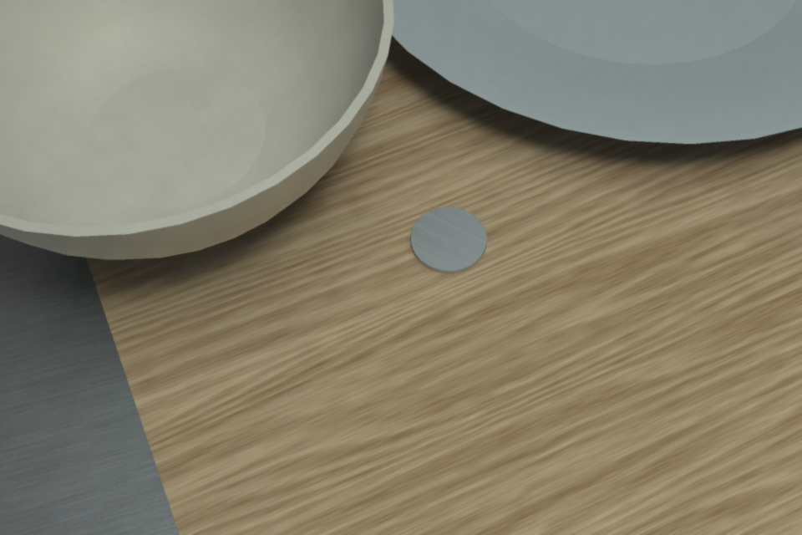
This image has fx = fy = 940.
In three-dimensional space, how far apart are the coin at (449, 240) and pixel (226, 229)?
8.0 centimetres
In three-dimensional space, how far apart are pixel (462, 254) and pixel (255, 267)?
6.7 centimetres
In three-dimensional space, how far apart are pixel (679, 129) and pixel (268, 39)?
14.8 centimetres
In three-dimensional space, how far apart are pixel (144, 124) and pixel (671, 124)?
18.1 centimetres
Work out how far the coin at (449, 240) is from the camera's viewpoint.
30.6 centimetres
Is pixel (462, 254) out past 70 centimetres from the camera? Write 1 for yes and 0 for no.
0
